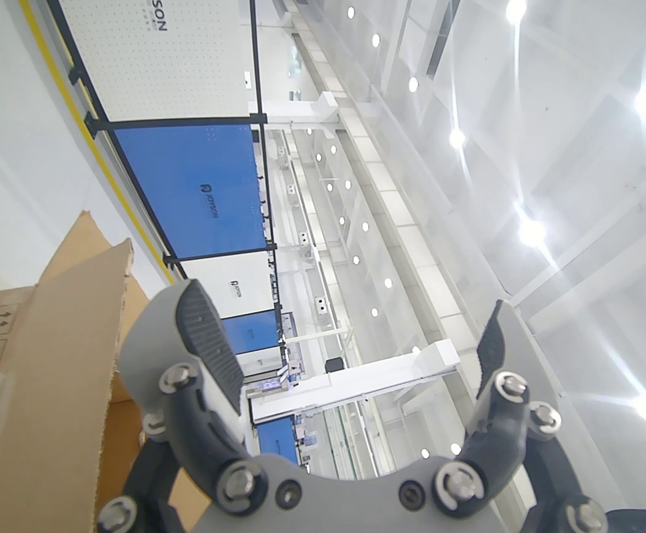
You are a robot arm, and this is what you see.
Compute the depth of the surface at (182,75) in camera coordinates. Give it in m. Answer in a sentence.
It's about 1.95 m away.
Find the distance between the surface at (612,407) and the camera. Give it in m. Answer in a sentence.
It's about 3.22 m away.
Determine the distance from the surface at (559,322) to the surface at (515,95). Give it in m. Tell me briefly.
Roughly 3.50 m.
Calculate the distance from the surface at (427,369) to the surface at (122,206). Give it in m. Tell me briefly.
Just about 5.27 m.
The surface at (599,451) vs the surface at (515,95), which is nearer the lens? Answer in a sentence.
Pretty sure it's the surface at (599,451).
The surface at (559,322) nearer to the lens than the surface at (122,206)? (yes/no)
no
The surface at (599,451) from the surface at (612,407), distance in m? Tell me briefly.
roughly 0.73 m
